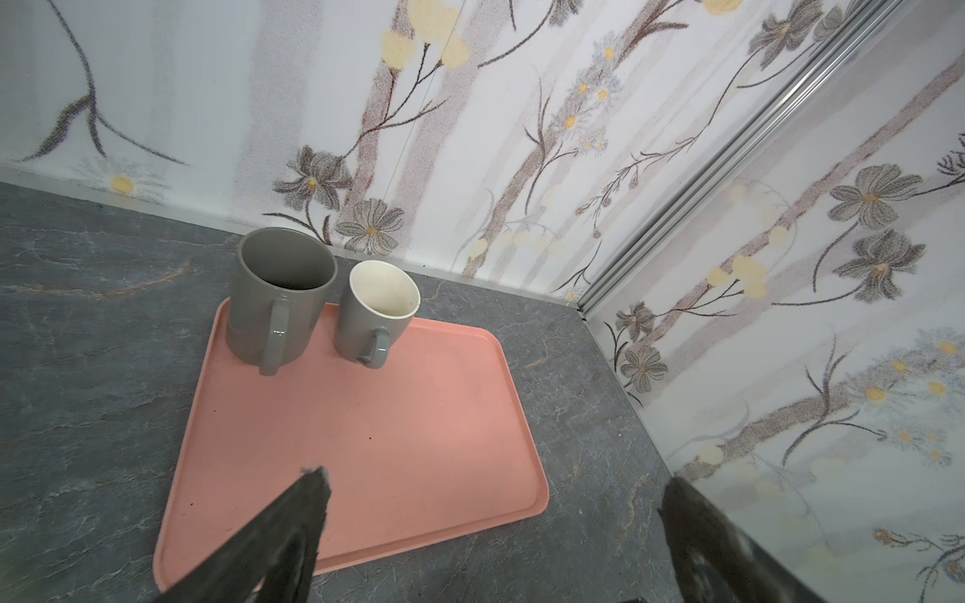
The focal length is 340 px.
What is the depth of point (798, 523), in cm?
56.1
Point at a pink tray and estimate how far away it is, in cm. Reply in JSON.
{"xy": [417, 430], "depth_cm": 40.0}
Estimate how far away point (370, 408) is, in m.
0.384
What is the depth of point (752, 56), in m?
0.576
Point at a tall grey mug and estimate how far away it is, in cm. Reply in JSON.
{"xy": [286, 269], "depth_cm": 34.7}
